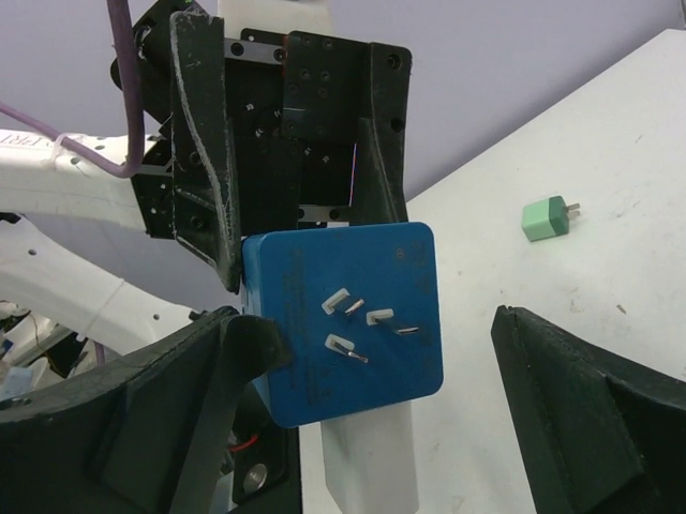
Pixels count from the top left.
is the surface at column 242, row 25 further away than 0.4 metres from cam no
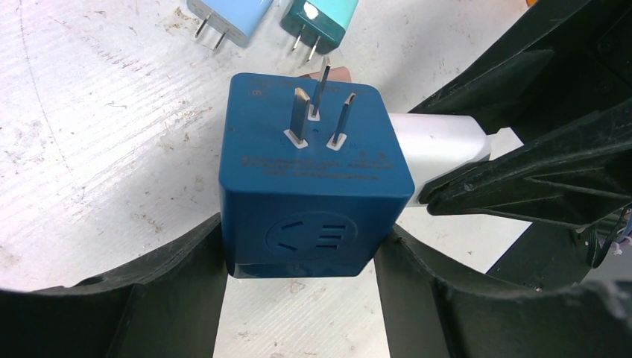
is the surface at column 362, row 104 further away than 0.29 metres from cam no
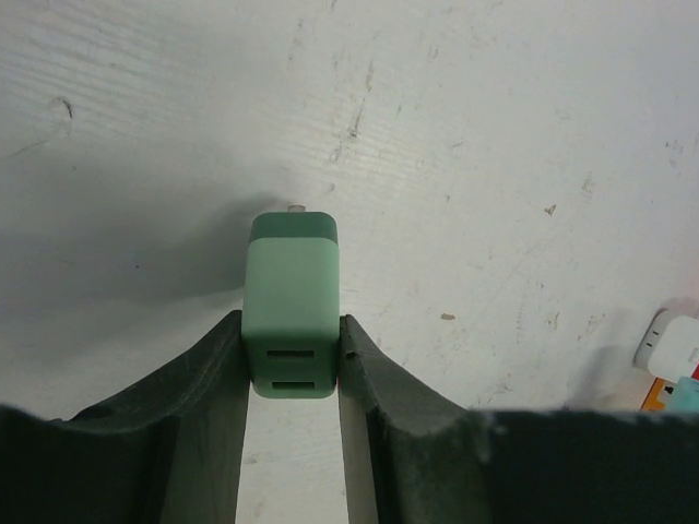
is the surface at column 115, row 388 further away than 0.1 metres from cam yes
